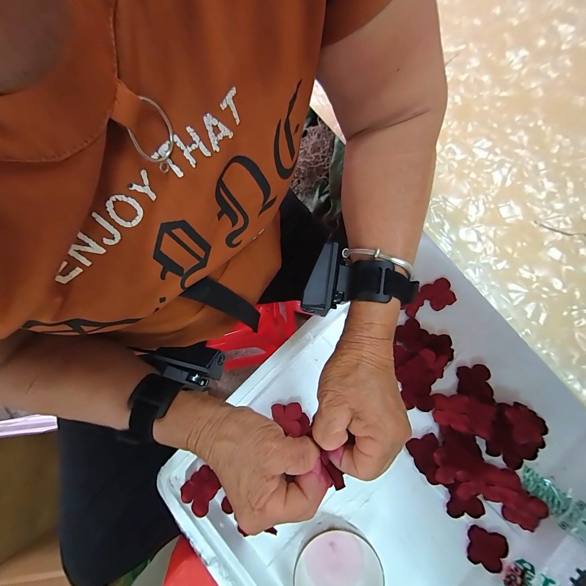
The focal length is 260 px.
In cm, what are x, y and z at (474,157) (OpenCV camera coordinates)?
(19.4, -14.5, 27.8)

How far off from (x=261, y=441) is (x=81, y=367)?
0.545 ft

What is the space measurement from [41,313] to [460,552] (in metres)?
0.564

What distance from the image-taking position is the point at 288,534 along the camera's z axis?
0.385m

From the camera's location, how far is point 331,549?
36.5cm

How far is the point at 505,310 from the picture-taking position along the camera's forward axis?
248 mm

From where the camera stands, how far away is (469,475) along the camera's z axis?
368 mm

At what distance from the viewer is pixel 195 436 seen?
0.679ft

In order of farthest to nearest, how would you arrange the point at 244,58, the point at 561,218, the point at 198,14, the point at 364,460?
the point at 561,218
the point at 364,460
the point at 244,58
the point at 198,14

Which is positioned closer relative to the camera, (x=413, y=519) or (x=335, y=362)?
(x=335, y=362)

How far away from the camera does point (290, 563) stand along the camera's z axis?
37.4cm

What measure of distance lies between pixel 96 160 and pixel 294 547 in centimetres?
51.1

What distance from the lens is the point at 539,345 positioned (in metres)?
0.242

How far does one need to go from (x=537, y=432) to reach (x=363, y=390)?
0.382 meters

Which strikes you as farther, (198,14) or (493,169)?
(493,169)

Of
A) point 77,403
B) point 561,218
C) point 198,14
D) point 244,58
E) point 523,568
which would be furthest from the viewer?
point 523,568

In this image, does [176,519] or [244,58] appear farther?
[176,519]

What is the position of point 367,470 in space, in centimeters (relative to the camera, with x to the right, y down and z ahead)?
(5.5, 12.9, 19.0)

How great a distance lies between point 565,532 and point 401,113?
21.63 inches

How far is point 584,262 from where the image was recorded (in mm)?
253

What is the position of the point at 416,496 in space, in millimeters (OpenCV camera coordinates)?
(185, 305, 392)

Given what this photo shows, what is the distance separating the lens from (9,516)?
539 mm

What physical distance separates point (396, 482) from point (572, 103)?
526 millimetres
